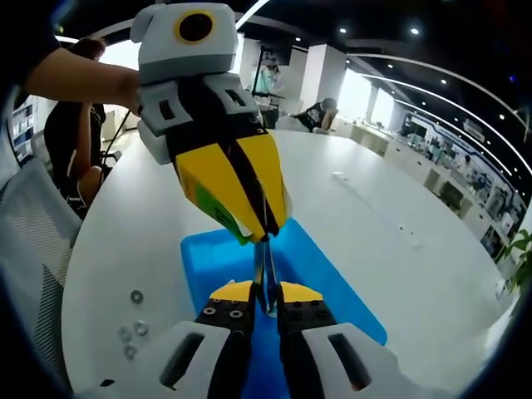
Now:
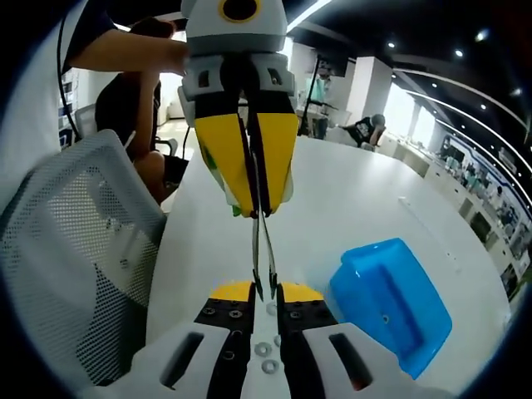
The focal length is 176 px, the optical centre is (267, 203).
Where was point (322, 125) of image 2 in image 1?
[273, 117]
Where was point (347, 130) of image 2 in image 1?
[298, 118]
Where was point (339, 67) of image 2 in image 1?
[283, 56]
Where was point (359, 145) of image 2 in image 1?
[311, 131]
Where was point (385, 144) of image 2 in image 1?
[340, 127]
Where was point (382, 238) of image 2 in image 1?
hidden
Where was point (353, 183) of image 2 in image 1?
hidden
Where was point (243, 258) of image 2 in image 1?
[124, 253]
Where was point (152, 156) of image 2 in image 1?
[92, 171]
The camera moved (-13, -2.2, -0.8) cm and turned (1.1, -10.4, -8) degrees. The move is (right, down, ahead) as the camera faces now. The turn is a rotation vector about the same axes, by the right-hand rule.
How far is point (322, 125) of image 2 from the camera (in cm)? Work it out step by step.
Same point in image 1: (273, 117)
Lens distortion: too large to triangulate
Estimated depth ~ 210.2 cm
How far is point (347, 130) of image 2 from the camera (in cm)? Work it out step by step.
Same point in image 1: (298, 118)
Lens distortion: too large to triangulate
Estimated depth ~ 201.6 cm
